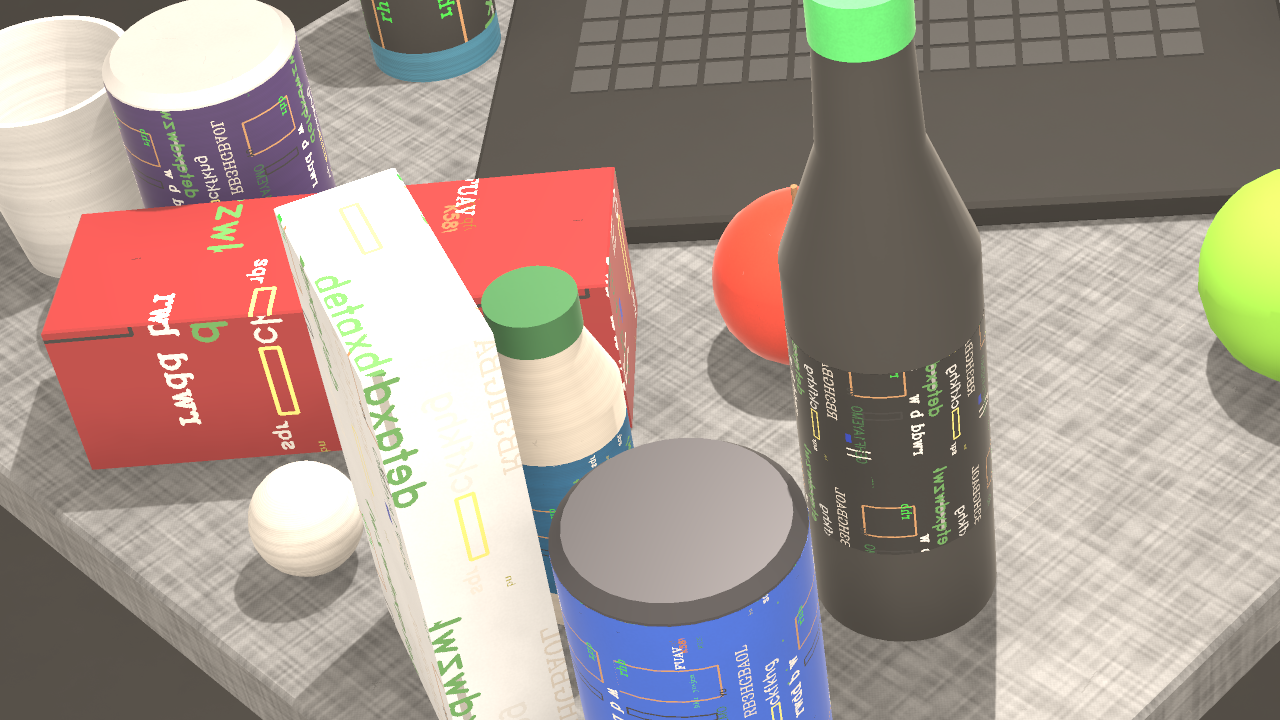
Question: Range to point <699, 460> (metres)? Leave out the unit.
Answer: 0.689

Question: Which lies at a shorter distance from the camera: the box @ <429, 451> or the ball @ <305, 519>?
Answer: box

Question: How far into the scene is the bottle @ <886, 342>, counting from the camera (metres)? Leave out the unit.
Answer: 0.691

